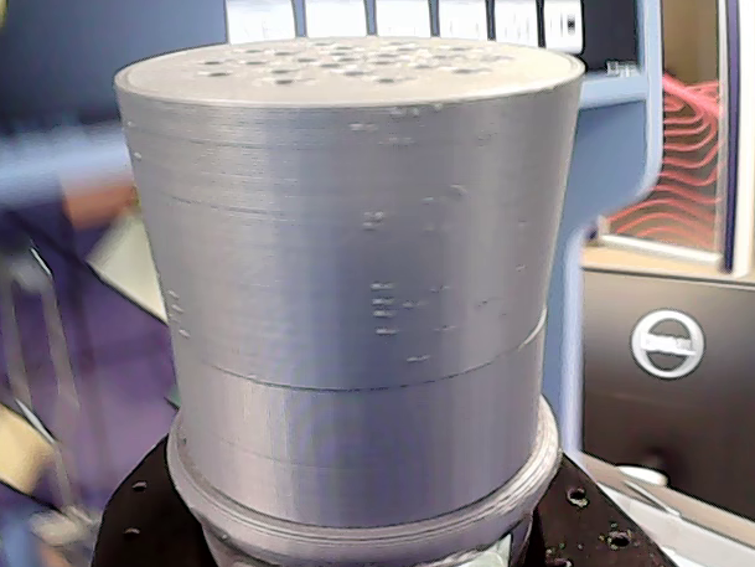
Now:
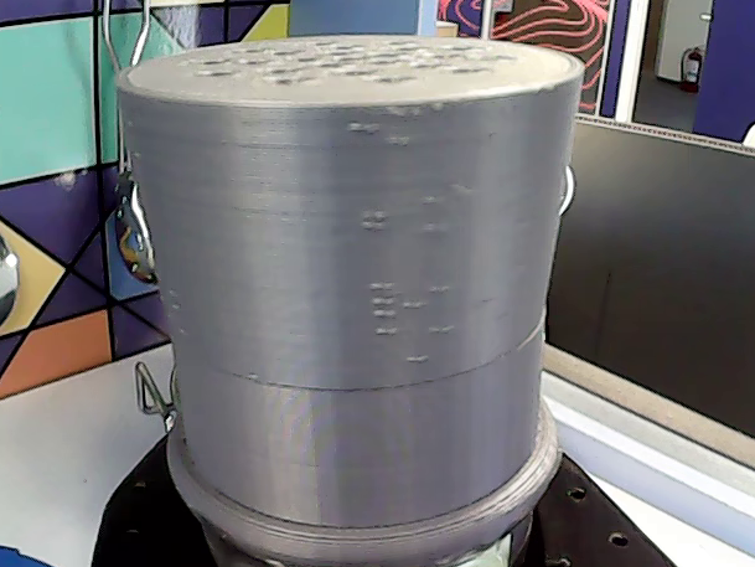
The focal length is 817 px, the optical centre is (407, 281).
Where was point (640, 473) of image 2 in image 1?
out of view
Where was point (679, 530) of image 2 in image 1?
out of view
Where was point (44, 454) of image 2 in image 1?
out of view
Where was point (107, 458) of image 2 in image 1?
out of view
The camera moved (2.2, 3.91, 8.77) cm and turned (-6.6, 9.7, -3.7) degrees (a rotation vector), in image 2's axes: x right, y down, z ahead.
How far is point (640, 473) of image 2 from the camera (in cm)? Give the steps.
In image 1: out of view, so can't triangulate
Depth ≈ 24.0 cm
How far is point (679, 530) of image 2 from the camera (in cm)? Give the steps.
In image 1: out of view, so can't triangulate
Depth ≈ 23.1 cm
